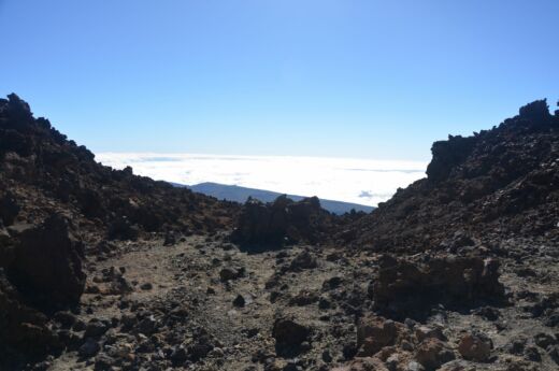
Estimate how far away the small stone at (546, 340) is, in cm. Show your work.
Edge pixels: (534, 340), (558, 340)
Actual span ≈ 38.3 cm
Apparent span = 558 - 534 = 24 px
Focal length ≈ 500 px
Distance = focal length · actual span / apparent span = 500 · 38.3 / 24 = 797.9 cm
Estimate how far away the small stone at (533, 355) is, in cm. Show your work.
Edge pixels: (524, 354), (541, 354)
Actual span ≈ 25.3 cm
Apparent span = 541 - 524 = 17 px
Distance = focal length · actual span / apparent span = 500 · 25.3 / 17 = 744.1 cm
